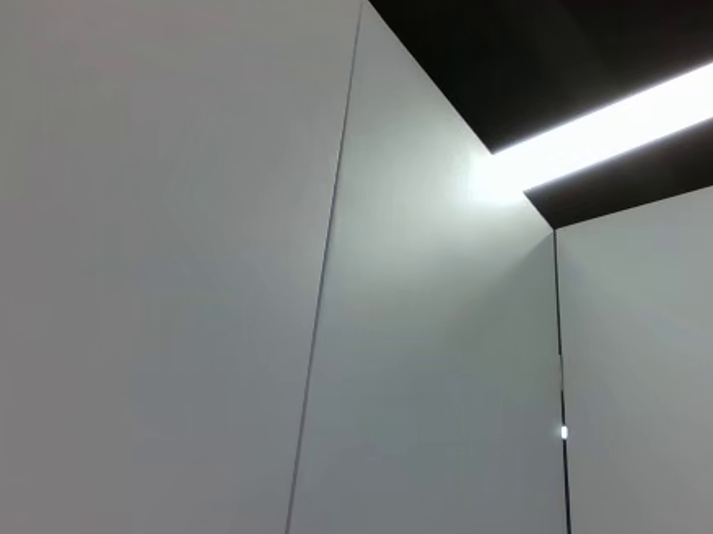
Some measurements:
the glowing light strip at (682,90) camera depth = 2.814 m
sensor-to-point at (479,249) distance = 0.999 m
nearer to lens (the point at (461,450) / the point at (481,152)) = the point at (461,450)
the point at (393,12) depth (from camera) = 2.861 m
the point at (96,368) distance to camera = 0.522 m
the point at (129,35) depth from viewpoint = 0.610 m
